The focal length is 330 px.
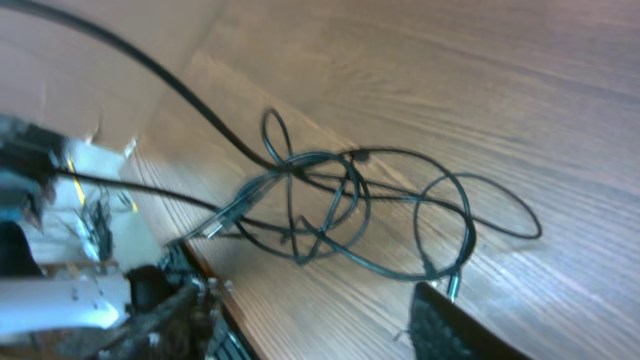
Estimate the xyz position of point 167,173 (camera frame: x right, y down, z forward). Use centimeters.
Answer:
(-37.3, -1.2, 80.6)

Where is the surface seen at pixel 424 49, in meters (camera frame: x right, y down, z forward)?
(0.177, -0.212, 0.532)

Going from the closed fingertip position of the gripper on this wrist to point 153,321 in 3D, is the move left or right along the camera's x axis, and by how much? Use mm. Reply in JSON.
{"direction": "left", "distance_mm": 34}

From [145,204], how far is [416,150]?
677mm

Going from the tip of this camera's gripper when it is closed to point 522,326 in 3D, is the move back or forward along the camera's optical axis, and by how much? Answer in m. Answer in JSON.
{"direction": "forward", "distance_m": 0.264}

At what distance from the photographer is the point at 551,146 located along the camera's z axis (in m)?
0.397

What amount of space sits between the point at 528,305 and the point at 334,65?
49.1cm

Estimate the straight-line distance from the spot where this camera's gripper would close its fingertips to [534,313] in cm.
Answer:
37.4

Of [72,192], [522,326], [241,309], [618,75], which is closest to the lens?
[522,326]

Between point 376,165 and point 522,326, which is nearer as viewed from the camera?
point 522,326

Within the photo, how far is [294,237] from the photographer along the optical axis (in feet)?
1.814

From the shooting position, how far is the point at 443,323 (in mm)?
70

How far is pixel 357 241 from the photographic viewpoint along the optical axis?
49.1 centimetres

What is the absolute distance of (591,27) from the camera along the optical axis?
1.357 feet

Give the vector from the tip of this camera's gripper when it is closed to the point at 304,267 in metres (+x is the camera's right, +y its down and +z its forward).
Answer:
(-0.020, 0.109, 0.430)

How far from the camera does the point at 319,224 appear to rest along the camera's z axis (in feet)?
1.752

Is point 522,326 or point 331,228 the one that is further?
point 331,228

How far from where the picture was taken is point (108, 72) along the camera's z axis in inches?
31.82

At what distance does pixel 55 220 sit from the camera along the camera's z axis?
2.734 meters

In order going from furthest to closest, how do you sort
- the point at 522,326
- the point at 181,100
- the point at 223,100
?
the point at 181,100, the point at 223,100, the point at 522,326

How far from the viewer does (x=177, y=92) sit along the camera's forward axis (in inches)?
35.36

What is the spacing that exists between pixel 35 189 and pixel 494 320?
393.8cm

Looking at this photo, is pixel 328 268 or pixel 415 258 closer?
pixel 415 258

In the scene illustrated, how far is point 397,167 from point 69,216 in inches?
127.00

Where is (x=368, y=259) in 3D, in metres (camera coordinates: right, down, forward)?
(0.075, 0.118, 0.474)

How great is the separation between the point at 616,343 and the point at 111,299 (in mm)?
591

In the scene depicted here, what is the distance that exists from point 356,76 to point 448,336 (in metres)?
0.566
